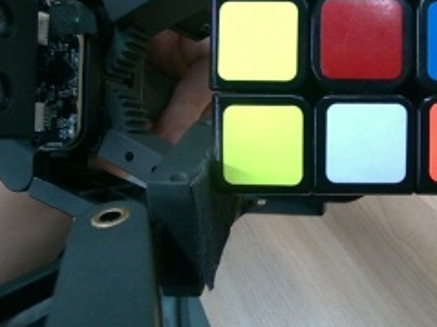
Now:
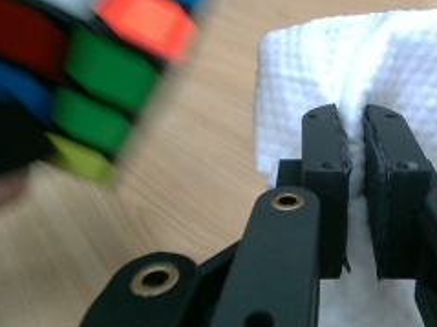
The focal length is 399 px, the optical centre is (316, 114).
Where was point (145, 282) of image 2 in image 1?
on the gripper
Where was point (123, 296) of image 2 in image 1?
on the gripper
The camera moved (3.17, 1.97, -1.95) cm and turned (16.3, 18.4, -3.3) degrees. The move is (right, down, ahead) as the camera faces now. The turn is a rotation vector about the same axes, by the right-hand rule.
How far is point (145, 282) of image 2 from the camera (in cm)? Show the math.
Same point in image 1: it moves with the camera, so can't triangulate
Depth by eye: about 5.4 cm
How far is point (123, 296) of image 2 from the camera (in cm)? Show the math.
Same point in image 1: it moves with the camera, so can't triangulate
Depth by eye: about 5.0 cm
